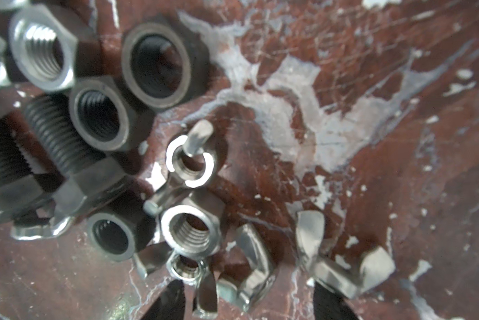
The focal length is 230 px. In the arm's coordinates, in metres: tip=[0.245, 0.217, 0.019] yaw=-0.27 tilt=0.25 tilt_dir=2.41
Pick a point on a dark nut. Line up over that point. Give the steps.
Dark nut: at (121, 129)
Where the gripper would land: (245, 285)
Gap right in the picture ≈ -0.041 m
Gap up in the picture ≈ 0.061 m
Picture right, in the arm's axes = (cos(yaw), sin(yaw)) = (cos(-0.27), sin(-0.27)) = (0.964, -0.267)
Picture up, in the arm's axes = (-sin(yaw), cos(yaw)) = (0.267, 0.964)
Move = gap right × picture right + gap up × picture up = -0.041 × (0.964, -0.267) + 0.061 × (0.267, 0.964) = (-0.023, 0.070) m
Goal = tip + move = (0.245, 0.217) + (-0.023, 0.070) = (0.222, 0.287) m
Distance to move = √((-0.023)² + 0.070²) = 0.074 m
Already lined up (within 0.02 m)? 0.074 ≥ 0.02, so no
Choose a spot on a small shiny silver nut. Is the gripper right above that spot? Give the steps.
Small shiny silver nut: at (49, 26)
Where the gripper would land: (245, 285)
Gap right in the picture ≈ -0.063 m
Gap up in the picture ≈ 0.092 m
Picture right, in the arm's axes = (cos(yaw), sin(yaw)) = (cos(-0.27), sin(-0.27)) = (0.964, -0.267)
Picture up, in the arm's axes = (-sin(yaw), cos(yaw)) = (0.267, 0.964)
Move = gap right × picture right + gap up × picture up = -0.063 × (0.964, -0.267) + 0.092 × (0.267, 0.964) = (-0.036, 0.106) m
Goal = tip + move = (0.245, 0.217) + (-0.036, 0.106) = (0.209, 0.323) m
Distance to move = √((-0.036)² + 0.106²) = 0.112 m
Lined up (within 0.02 m)? 0.112 ≥ 0.02, so no
